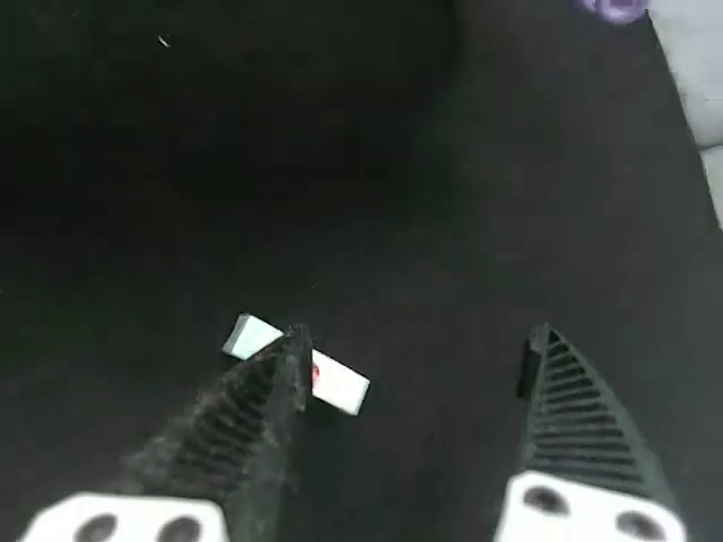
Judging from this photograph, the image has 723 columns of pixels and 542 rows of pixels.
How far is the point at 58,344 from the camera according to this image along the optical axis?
0.175m

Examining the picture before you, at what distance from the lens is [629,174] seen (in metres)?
0.352

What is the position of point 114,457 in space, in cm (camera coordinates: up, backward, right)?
(-6.6, -18.0, -9.1)

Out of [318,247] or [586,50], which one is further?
[586,50]

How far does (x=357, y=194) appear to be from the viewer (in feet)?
0.790

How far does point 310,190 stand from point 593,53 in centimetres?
24.2

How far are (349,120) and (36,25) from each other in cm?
12.7

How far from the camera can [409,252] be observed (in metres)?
0.253

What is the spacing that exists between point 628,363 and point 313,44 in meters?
0.269

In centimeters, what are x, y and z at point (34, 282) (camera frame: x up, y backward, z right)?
(-0.4, -17.3, -11.5)

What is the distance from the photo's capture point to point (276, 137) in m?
0.224

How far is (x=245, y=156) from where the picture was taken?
216 mm

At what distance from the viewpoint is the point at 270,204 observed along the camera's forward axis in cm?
21.8

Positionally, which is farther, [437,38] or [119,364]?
[437,38]

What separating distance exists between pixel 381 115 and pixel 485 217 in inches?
3.15

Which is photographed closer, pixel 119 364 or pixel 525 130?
pixel 119 364

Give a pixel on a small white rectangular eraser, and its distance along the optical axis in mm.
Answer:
[340, 387], 216 mm

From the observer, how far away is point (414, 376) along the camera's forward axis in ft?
0.804
